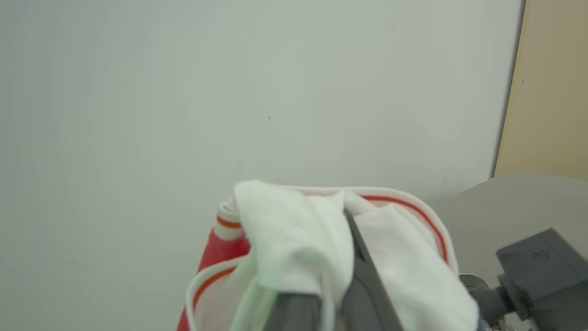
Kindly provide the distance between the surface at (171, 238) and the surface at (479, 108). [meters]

My estimate is 1.401 meters.

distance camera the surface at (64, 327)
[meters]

The camera is 0.529 meters from the surface at (64, 327).

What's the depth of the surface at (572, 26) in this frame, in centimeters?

That's 115.3 centimeters.

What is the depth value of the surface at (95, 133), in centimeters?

Somewhere near 52.4 centimeters.

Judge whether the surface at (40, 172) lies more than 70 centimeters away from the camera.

No.

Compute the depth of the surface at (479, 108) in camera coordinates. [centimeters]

It's 132.9 centimeters away.

